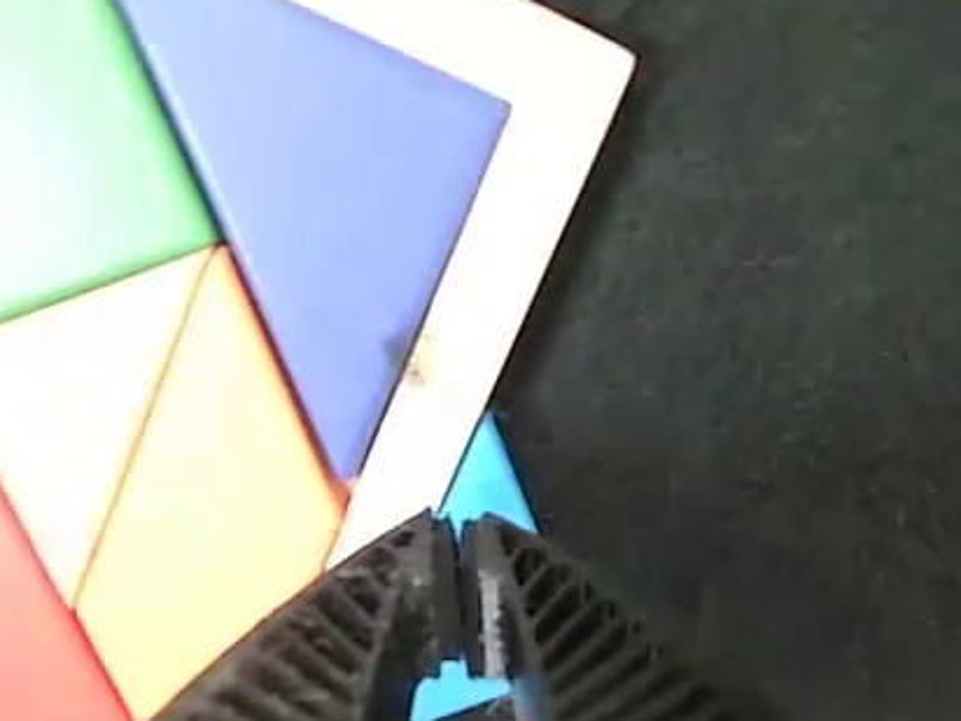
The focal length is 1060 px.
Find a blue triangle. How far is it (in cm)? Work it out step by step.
Pixel: (337, 150)
Endpoints: (210, 201), (467, 84)
Size in the image = √((467 - 210)² + (201 - 84)²) = 282 px
True size ≈ 3.2 cm
Depth = focal length · true size / size in the image = 1060 · 3.2 / 282 = 12.0 cm
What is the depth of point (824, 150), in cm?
12.8
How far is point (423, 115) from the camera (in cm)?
12.1
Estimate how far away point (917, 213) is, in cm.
13.0
